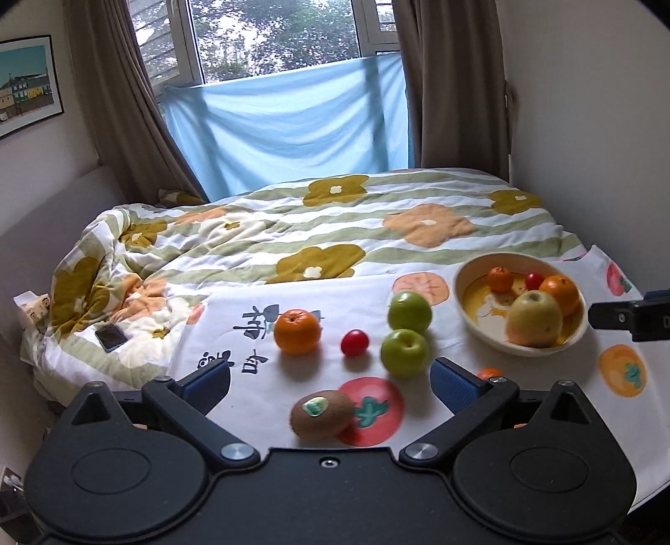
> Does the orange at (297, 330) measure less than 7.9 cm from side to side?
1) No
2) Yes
2
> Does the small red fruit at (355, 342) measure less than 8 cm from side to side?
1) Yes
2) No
1
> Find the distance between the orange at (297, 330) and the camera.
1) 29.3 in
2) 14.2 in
2
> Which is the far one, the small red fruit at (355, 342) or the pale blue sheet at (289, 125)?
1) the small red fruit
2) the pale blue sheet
2
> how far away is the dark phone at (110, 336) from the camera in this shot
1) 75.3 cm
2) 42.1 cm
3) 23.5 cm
1
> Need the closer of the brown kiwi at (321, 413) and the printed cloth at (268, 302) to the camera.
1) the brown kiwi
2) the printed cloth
1
